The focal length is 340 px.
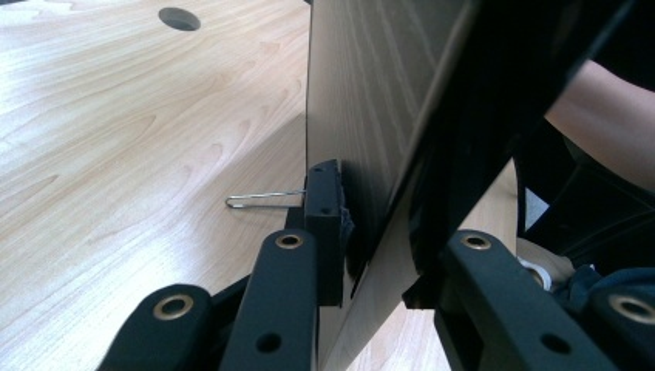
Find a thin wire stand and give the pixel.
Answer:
(263, 200)

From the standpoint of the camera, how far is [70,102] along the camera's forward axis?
0.29m

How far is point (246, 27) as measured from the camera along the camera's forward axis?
1.536ft

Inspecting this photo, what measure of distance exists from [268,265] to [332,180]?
0.04 metres

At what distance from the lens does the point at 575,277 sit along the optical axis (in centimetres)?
42.8

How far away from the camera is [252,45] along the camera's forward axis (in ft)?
1.47

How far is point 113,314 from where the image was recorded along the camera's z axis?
21.4cm

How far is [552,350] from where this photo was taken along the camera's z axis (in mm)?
48

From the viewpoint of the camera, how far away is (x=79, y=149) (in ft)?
0.88

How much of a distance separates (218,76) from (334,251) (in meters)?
0.36

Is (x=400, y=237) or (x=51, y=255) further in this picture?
(x=51, y=255)

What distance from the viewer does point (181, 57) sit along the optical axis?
38.0 cm

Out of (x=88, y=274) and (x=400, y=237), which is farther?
(x=88, y=274)

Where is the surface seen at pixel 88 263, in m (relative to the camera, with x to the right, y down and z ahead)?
(-0.162, 0.053, 0.225)

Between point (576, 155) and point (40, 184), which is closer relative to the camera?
point (40, 184)

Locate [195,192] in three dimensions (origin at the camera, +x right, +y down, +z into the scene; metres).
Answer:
(-0.114, 0.006, 0.288)

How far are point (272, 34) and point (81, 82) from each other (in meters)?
0.26

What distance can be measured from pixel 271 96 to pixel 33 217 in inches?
10.02
